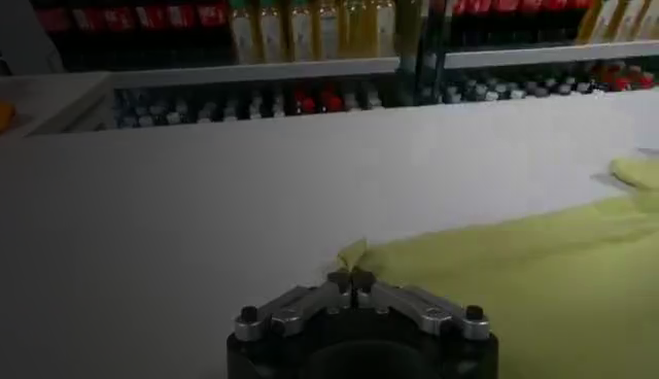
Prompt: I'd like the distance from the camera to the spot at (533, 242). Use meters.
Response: 0.247 metres

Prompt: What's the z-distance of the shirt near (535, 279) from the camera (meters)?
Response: 0.220 metres

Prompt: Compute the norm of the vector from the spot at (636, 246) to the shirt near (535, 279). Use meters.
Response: 0.088 metres

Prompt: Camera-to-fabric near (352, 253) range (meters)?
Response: 0.234 metres

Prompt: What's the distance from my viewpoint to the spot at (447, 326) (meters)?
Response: 0.135 metres

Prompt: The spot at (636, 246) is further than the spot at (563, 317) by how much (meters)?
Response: 0.042 metres

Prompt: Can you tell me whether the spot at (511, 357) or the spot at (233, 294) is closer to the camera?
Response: the spot at (511, 357)

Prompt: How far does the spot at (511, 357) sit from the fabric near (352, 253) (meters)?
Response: 0.108 metres

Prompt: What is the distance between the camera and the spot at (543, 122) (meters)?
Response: 0.416 metres

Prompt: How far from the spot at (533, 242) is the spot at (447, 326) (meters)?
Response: 0.152 metres

